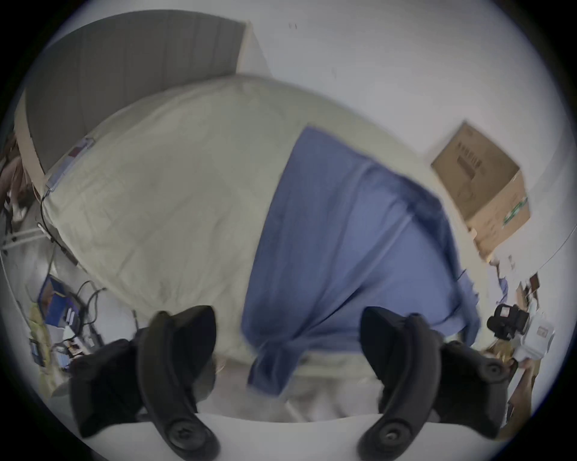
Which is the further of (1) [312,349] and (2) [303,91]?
(2) [303,91]

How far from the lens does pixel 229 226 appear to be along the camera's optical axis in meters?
0.18

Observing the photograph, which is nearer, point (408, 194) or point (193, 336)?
point (193, 336)

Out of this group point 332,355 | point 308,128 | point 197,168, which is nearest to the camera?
point 332,355

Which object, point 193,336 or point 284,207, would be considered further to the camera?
point 284,207

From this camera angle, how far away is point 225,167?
0.22 metres

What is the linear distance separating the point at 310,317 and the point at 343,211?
156 mm

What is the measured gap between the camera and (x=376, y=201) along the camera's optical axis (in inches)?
11.44

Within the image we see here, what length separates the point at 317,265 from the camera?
0.18m

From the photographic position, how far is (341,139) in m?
0.41

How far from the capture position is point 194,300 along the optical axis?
0.425 ft

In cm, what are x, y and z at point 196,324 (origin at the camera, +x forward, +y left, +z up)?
(6.9, 4.5, -4.6)

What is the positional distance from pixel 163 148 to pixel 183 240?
182 millimetres

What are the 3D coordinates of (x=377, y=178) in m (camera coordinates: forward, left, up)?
(0.334, -0.196, 0.116)

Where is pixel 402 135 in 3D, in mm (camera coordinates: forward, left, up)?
(887, -785, 661)

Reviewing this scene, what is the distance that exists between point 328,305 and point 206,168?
23.4 centimetres

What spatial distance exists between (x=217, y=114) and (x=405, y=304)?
1.654ft

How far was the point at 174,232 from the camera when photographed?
154 mm

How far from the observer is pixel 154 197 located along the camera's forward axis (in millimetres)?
163

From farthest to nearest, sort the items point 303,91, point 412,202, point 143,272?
point 303,91, point 412,202, point 143,272

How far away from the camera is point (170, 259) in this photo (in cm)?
13.9

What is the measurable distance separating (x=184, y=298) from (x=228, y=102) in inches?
18.83

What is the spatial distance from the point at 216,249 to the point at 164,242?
5.8 centimetres
